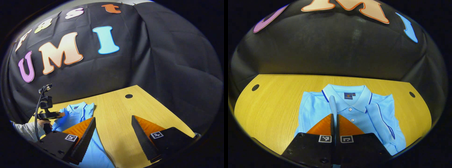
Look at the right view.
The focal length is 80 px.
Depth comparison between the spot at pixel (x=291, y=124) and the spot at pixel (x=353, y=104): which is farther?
spot at pixel (x=353, y=104)
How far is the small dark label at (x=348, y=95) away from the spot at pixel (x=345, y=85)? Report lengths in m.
0.065
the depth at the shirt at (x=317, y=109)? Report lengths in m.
0.167
